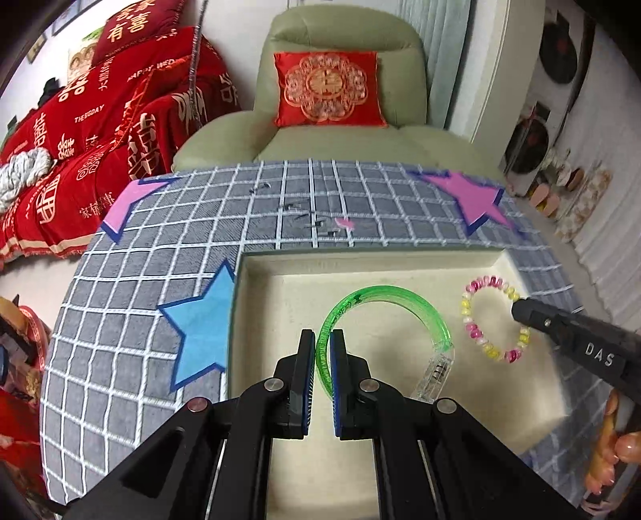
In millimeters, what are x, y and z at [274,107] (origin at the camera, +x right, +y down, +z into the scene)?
(-199, -675, 823)

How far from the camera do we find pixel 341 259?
0.222 metres

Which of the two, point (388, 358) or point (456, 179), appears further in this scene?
point (456, 179)

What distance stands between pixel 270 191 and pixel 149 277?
0.191 metres

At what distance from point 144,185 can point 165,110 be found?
0.431 metres

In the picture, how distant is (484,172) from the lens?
1.863 feet

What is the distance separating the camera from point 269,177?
0.342m

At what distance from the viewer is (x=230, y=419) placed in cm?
6.1

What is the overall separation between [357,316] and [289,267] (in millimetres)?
75

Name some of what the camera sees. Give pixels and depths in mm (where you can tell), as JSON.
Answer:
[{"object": "blue star", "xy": [200, 332], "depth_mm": 193}, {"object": "green armchair", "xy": [394, 83], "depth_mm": 790}, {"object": "grey checked tablecloth", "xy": [120, 320], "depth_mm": 186}, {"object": "translucent green bangle", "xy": [385, 294]}, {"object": "cream tray", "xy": [281, 272], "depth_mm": 225}]

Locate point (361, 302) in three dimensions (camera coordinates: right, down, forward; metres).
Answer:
(0.021, 0.016, 0.138)

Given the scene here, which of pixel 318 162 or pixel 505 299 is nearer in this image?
pixel 505 299

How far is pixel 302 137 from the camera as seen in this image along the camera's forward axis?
0.698m

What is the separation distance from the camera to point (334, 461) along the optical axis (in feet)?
0.450

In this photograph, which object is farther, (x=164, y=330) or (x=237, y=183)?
(x=237, y=183)

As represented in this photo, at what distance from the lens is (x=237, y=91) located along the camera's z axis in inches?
44.47

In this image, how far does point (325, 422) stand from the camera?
6.10 inches

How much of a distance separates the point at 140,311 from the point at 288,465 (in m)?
0.196
